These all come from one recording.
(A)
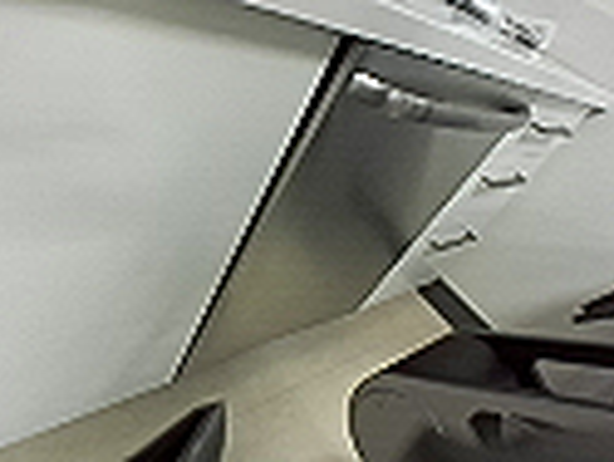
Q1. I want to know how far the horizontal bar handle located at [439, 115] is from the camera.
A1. 625 mm.

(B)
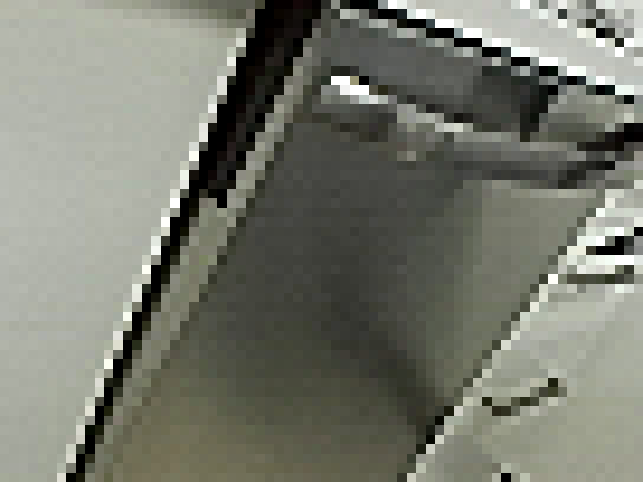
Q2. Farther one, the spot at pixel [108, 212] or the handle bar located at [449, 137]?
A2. The handle bar located at [449, 137].

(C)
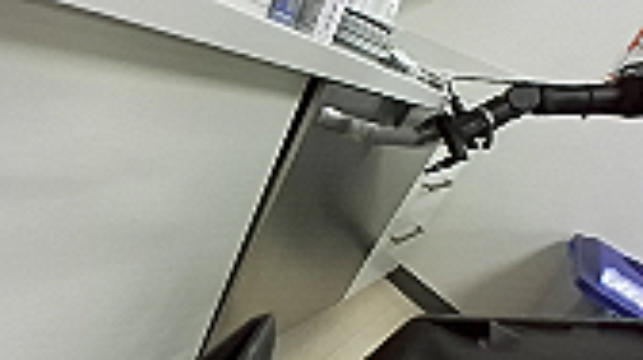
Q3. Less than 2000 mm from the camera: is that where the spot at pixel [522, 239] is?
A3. Yes.

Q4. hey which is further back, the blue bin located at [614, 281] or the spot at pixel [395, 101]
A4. The blue bin located at [614, 281].

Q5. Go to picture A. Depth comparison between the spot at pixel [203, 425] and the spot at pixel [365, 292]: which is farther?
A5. The spot at pixel [365, 292].

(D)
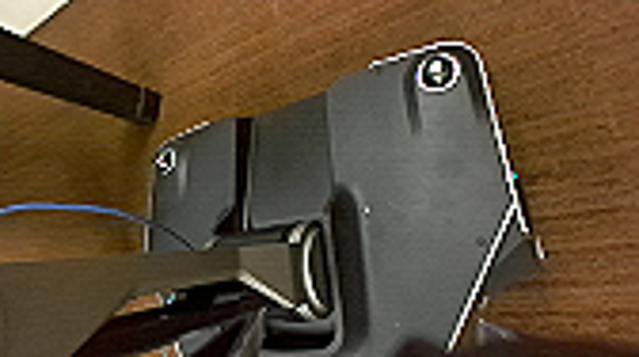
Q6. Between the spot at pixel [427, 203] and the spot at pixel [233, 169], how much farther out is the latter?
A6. 171 mm.

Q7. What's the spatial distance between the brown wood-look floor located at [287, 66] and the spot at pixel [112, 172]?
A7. 623 mm.

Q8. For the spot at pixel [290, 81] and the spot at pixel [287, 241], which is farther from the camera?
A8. The spot at pixel [290, 81].

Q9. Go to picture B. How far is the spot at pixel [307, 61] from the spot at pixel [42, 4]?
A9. 152 mm.

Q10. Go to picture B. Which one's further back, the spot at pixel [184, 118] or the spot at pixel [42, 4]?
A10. The spot at pixel [184, 118].

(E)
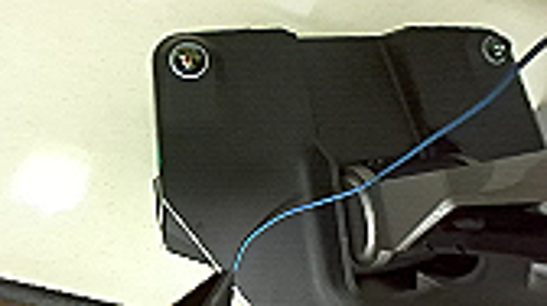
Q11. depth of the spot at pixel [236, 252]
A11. 374 mm.

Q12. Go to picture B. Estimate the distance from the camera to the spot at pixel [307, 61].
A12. 471 mm.

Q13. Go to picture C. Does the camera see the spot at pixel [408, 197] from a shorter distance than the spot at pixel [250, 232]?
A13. No.

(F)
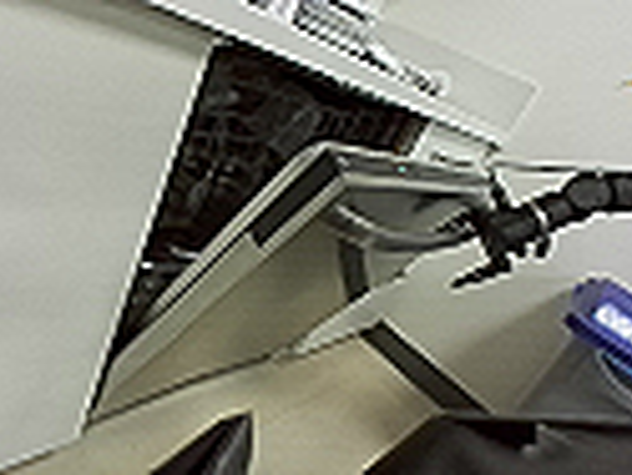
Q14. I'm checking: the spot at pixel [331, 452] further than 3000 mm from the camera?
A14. No.

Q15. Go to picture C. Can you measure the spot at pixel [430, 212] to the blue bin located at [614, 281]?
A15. 660 mm.

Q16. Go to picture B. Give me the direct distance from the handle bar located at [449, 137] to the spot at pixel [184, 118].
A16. 195 mm.

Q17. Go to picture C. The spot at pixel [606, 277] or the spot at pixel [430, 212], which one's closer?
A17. The spot at pixel [606, 277].

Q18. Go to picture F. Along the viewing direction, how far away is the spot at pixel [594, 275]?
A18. 1296 mm.

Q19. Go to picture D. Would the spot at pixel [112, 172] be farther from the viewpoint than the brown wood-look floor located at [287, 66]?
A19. Yes.

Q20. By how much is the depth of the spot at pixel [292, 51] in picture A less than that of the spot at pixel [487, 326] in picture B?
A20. 532 mm.

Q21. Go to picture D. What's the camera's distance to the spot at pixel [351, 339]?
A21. 434 mm.

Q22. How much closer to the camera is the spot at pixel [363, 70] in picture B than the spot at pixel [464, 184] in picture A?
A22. 562 mm.

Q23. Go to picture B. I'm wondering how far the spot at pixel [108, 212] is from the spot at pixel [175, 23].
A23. 109 mm.

